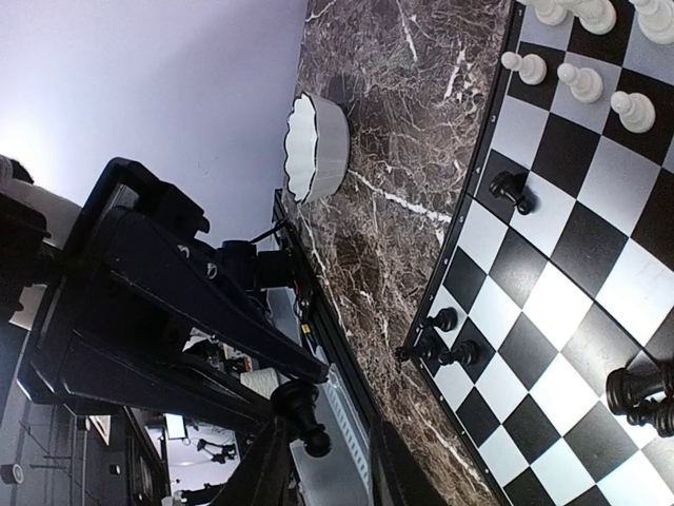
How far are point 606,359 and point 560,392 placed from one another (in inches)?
1.25

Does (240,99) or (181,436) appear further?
(181,436)

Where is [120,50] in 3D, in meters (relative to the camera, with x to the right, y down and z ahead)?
(-0.359, -0.353, 0.488)

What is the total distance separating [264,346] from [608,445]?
0.512ft

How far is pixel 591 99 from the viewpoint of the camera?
0.115 meters

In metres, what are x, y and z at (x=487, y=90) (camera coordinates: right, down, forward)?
(0.101, -0.103, 0.198)

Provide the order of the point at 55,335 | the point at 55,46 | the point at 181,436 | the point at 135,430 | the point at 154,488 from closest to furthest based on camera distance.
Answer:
the point at 55,335 → the point at 55,46 → the point at 181,436 → the point at 154,488 → the point at 135,430

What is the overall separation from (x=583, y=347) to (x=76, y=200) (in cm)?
81.6

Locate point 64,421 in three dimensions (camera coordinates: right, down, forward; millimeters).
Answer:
(-3376, 2151, 3454)

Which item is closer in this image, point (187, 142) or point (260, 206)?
point (187, 142)

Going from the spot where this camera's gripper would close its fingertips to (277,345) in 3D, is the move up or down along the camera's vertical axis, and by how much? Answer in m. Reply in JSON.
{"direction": "up", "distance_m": 0.025}

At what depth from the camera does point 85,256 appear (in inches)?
4.10

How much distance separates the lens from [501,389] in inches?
7.09

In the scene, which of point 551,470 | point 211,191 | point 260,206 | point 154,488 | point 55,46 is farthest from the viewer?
point 154,488

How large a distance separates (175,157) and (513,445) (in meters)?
0.686

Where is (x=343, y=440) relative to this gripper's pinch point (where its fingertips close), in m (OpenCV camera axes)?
(0.023, 0.202, 0.355)

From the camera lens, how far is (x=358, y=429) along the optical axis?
0.403 metres

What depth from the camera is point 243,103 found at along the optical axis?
2.026 ft

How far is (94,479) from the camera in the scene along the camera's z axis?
3318 mm

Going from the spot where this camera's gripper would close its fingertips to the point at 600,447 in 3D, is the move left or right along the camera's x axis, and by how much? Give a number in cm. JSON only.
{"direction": "right", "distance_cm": 12.4}

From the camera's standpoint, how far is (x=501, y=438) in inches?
6.97

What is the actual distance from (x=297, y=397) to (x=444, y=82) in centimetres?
23.4

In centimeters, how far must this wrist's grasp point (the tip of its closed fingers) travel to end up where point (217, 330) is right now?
4.5

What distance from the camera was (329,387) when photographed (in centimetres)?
49.4

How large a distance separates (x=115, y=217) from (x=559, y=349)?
0.195 m

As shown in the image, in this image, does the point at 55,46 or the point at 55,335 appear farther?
the point at 55,46

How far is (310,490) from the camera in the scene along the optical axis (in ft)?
2.075
